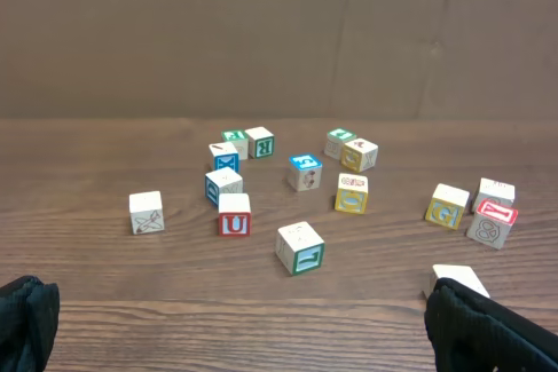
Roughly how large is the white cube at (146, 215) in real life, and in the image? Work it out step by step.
Actual span ~ 4.0 cm
Edges: (143, 192), (149, 232)
Span in pixels = sqrt((149 - 143)**2 + (232 - 192)**2) = 40 px
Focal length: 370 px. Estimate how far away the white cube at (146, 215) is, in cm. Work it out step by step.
Depth = focal length * actual span / span in pixels = 370 * 4.0 / 40 = 37.0 cm
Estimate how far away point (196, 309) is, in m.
0.291
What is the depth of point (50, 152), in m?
0.517
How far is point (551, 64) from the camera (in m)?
0.574
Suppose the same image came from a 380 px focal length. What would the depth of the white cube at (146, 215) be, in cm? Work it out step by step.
Depth = focal length * actual span / span in pixels = 380 * 4.0 / 40 = 38.0 cm
